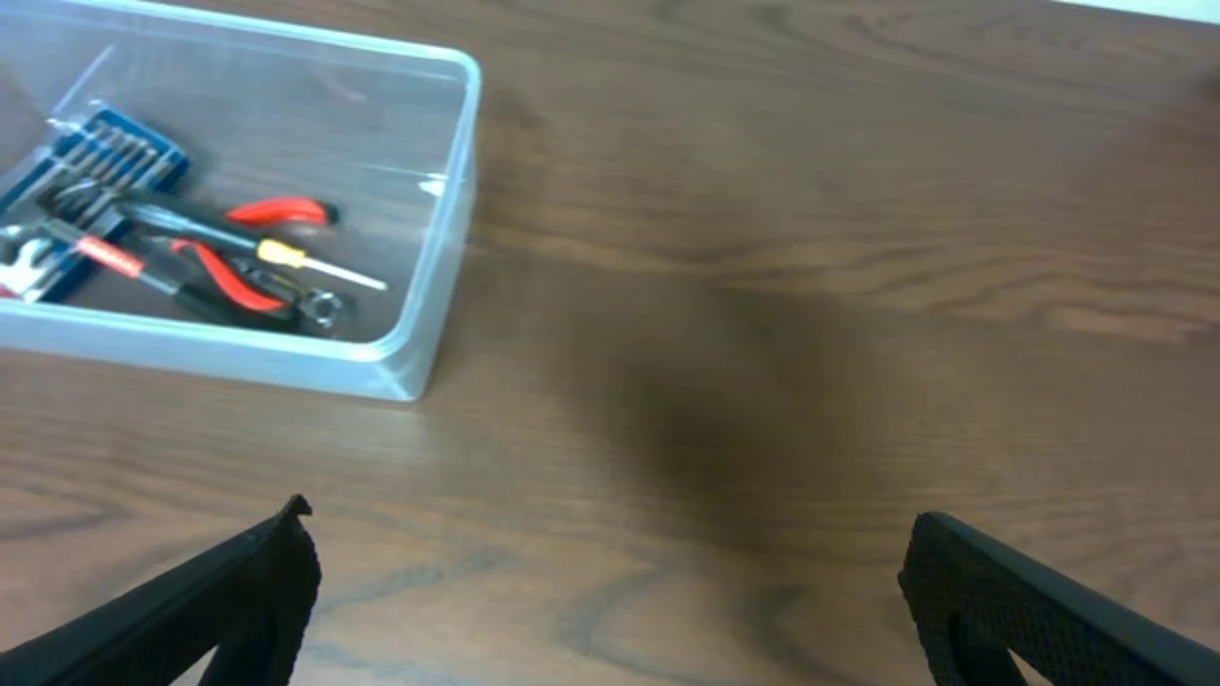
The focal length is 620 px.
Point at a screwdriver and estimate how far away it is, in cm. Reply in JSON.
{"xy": [172, 218], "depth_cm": 35.7}
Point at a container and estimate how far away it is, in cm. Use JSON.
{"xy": [315, 113], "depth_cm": 38.4}
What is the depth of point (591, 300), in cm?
39.3
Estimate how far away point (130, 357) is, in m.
0.326
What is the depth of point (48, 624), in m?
0.294
